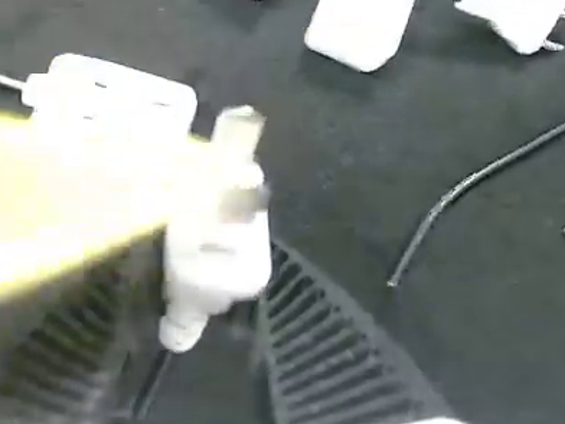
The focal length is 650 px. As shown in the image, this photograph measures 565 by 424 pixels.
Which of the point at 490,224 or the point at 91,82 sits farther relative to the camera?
the point at 490,224

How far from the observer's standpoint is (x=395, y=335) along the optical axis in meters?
0.248

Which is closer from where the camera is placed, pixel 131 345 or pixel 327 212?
pixel 131 345

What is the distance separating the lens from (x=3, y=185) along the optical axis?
0.063m

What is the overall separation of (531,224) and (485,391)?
0.214 ft

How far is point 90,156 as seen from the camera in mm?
69

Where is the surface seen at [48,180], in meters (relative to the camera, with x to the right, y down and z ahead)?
(-0.024, -0.003, 0.066)

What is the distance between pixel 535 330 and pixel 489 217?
45 millimetres

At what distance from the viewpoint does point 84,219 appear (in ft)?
0.218

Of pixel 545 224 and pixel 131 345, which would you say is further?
pixel 545 224

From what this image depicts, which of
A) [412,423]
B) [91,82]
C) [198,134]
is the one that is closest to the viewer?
[412,423]

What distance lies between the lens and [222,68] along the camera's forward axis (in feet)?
0.801

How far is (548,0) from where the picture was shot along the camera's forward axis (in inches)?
9.86

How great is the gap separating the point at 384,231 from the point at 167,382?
0.096m

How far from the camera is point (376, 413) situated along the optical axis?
87 mm

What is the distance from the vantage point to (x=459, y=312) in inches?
9.98

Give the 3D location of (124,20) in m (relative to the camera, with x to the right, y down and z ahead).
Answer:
(-0.059, -0.072, 0.239)

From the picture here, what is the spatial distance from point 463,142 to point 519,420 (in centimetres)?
10.4

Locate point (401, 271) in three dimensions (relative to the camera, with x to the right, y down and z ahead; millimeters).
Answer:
(44, 22, 249)

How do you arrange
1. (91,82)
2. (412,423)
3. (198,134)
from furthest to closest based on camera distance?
(198,134)
(91,82)
(412,423)

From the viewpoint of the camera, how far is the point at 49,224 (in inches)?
2.52

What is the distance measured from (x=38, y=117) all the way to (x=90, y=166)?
0.554ft

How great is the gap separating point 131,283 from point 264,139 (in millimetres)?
143
